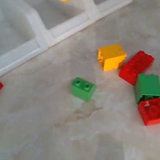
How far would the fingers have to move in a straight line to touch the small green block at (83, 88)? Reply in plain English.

From the end effector fingertips to the small green block at (83, 88) it is 0.191 metres.

